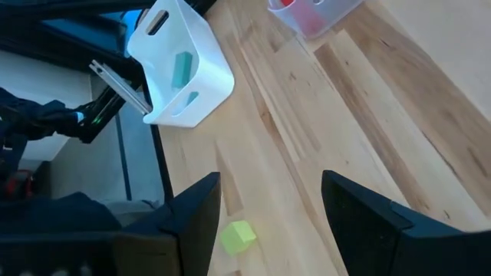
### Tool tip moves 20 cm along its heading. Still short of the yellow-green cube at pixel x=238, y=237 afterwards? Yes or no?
No

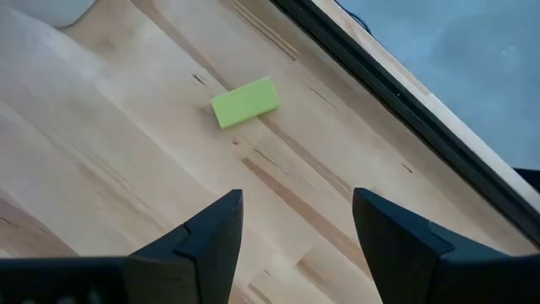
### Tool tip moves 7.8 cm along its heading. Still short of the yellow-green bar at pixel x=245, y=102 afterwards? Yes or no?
Yes

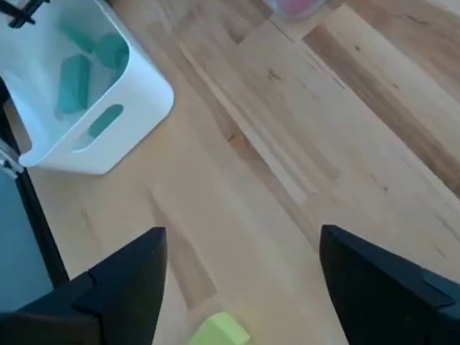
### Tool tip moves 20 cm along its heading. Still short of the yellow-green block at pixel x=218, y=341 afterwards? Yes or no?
No

